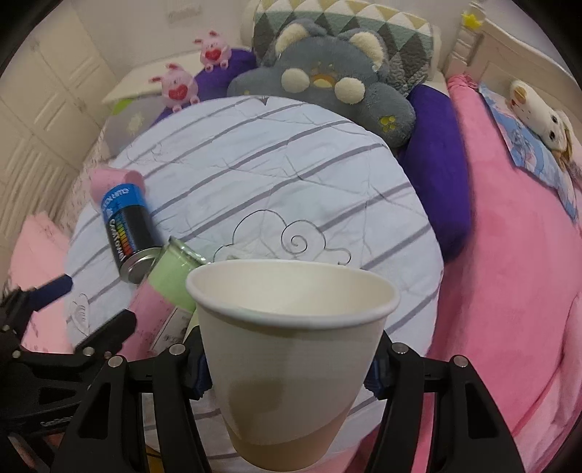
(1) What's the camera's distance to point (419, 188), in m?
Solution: Somewhere near 0.425 meters.
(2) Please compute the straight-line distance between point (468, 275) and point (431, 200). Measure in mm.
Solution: 191 millimeters
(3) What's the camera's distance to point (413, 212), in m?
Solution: Around 0.234 meters.
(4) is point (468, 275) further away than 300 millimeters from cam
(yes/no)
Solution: Yes.
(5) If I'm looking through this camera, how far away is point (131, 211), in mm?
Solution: About 203 millimeters from the camera.
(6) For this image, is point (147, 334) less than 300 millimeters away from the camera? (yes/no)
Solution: Yes.
